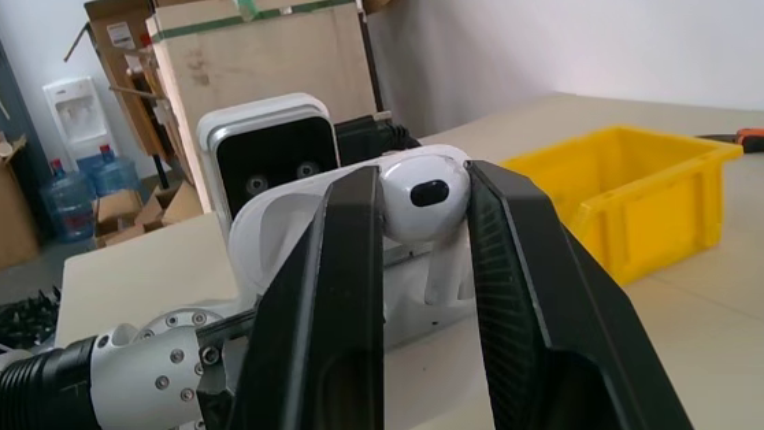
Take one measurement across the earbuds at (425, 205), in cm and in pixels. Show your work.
True size ≈ 1.5 cm
Endpoints: (423, 155), (428, 241)
Size in the image = √((428 - 423)² + (241 - 155)²) = 86 px
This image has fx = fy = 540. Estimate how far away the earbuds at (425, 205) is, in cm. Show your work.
Depth = focal length × true size / size in the image = 540 × 1.5 / 86 = 9.4 cm
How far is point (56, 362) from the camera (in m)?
0.228
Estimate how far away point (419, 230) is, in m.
0.094
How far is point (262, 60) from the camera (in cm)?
109.2
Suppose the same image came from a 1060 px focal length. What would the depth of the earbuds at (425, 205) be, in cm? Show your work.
Depth = focal length × true size / size in the image = 1060 × 1.5 / 86 = 18.5 cm
